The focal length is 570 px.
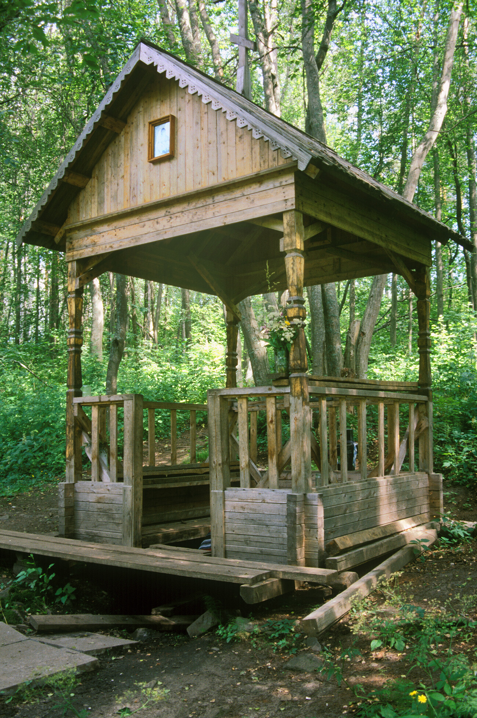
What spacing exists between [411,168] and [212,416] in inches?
385

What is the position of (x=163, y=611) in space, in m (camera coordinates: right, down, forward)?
(-0.76, 2.56, 5.78)

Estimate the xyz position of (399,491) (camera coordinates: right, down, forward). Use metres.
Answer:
(2.14, 1.76, 7.57)

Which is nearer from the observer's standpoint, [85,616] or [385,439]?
[85,616]

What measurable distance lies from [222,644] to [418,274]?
21.2ft

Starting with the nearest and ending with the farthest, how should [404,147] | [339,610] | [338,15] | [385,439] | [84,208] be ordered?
[339,610], [84,208], [385,439], [338,15], [404,147]

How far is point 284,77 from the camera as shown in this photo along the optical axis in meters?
27.9

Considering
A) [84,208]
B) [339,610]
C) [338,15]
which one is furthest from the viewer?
[338,15]

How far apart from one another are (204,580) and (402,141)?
17644 millimetres

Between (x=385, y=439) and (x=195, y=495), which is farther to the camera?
(x=385, y=439)

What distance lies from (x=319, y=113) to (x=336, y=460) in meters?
8.24

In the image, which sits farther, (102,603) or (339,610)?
(102,603)

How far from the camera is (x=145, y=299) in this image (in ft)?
102

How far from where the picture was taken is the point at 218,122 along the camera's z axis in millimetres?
6711

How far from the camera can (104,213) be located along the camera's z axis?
25.3 feet

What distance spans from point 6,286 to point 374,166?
58.1ft

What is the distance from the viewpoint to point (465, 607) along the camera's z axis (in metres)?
4.62

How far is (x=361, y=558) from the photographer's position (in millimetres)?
5977

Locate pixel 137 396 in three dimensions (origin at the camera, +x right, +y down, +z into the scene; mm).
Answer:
(-1185, 441, 6688)

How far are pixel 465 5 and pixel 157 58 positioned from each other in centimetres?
1002

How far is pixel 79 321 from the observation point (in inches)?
311

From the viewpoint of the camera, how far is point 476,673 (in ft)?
10.4

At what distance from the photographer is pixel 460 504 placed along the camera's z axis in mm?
9555
